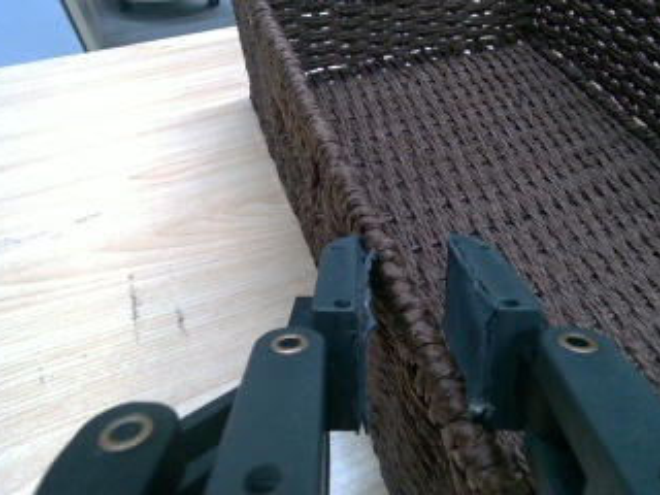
(1) From this vantage point, how far off is the surface at [122, 79]?
Options: 36 cm | 17 cm
Solution: 36 cm
(2) So how far away from us is the surface at [291, 242] in this picture?
Options: 12 cm | 25 cm | 17 cm | 8 cm
Solution: 25 cm
(3) i need the depth for the surface at [496, 419]
Options: 4 cm | 8 cm
Solution: 8 cm
